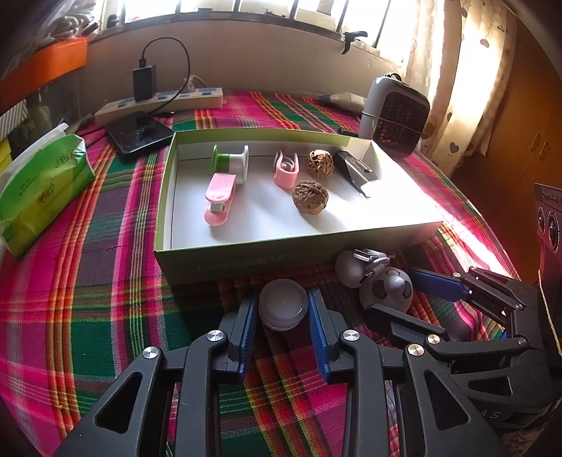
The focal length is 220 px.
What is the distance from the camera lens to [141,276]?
0.121 m

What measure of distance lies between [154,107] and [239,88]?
249mm

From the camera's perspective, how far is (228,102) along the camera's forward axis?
359mm

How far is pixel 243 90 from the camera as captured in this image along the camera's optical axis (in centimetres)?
43.8

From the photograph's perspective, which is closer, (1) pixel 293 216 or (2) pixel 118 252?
(2) pixel 118 252

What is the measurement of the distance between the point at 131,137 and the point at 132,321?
0.238 meters

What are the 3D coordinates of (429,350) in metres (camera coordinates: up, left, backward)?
(-0.049, -0.066, -0.070)

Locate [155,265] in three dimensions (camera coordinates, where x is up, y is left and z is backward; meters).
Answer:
(-0.018, 0.085, -0.128)

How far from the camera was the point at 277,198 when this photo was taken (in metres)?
0.191

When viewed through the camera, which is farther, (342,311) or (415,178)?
(415,178)

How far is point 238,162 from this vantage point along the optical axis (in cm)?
17.5

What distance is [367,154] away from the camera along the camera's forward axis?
26.3 cm

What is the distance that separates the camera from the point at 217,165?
171mm

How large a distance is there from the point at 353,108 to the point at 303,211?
42.0 centimetres

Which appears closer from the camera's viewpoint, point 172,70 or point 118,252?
point 118,252

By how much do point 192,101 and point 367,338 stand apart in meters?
0.407

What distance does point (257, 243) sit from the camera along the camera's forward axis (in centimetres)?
11.2

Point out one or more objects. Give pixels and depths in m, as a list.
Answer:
- spool (230, 162): 0.175 m
- green box (245, 260): 0.121 m
- stapler (354, 171): 0.220 m
- round white cap (283, 304): 0.112 m
